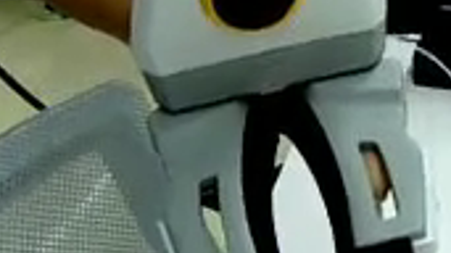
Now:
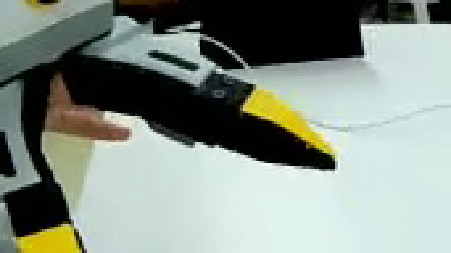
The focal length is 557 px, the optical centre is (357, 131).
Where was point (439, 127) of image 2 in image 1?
out of view
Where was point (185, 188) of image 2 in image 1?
hidden
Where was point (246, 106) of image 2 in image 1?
moved
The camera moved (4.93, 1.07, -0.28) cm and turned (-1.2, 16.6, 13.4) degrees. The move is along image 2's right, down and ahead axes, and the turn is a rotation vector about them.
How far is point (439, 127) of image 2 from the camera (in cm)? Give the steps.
In image 1: out of view, so can't triangulate
Depth by eye ≈ 61.3 cm
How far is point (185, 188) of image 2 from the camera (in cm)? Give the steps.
In image 1: hidden, so can't triangulate
Depth by eye ≈ 48.6 cm
